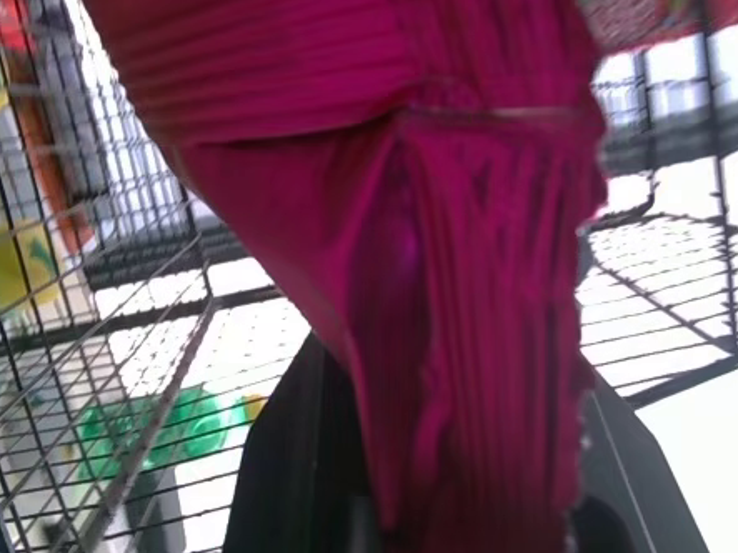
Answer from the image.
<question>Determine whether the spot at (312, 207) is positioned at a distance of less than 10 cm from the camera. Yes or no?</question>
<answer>Yes</answer>
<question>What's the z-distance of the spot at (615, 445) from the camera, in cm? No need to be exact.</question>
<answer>7</answer>
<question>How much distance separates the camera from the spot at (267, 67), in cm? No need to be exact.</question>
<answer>7</answer>
